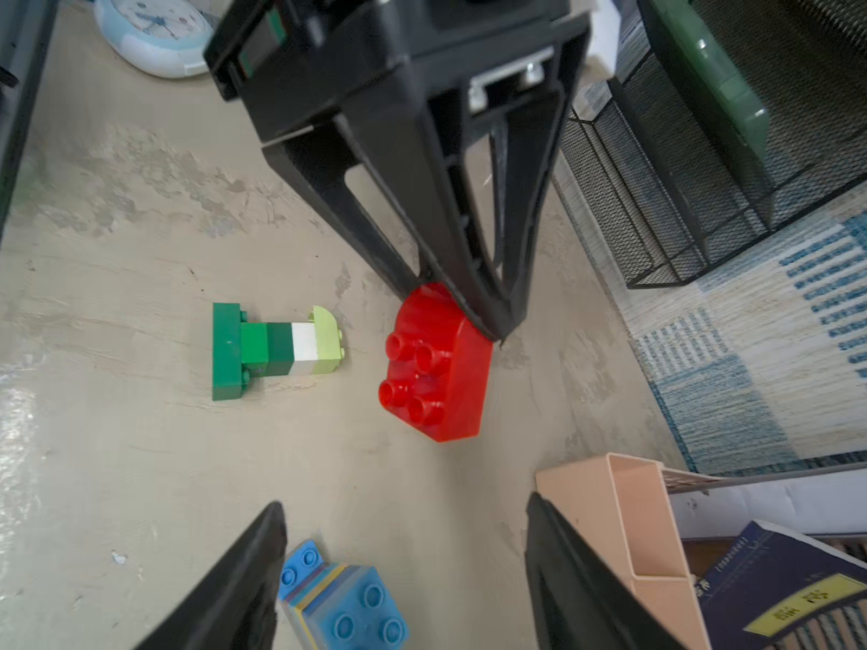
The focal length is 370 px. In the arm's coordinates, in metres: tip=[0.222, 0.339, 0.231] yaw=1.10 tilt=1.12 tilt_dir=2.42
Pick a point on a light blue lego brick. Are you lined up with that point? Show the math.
Light blue lego brick: pixel (303, 560)
Spot straight below the gripper: (264, 563)
Offset right in the image ≈ 0.022 m
Offset up in the image ≈ 0.002 m
Image right, in the arm's axes = (cos(yaw), sin(yaw)) = (cos(1.10), sin(1.10)) = (0.454, 0.891)
Image up, in the arm's axes = (-sin(yaw), cos(yaw)) = (-0.891, 0.454)
Move = offset right * image right + offset up * image up = 0.022 * (0.454, 0.891) + 0.002 * (-0.891, 0.454) = (0.008, 0.021) m
Target = tip + move = (0.222, 0.339) + (0.008, 0.021) = (0.230, 0.360) m
Length of the move = sqrt(0.008^2 + 0.021^2) = 0.022 m
Lined up (within 0.02 m)? 0.022 >= 0.02, so no
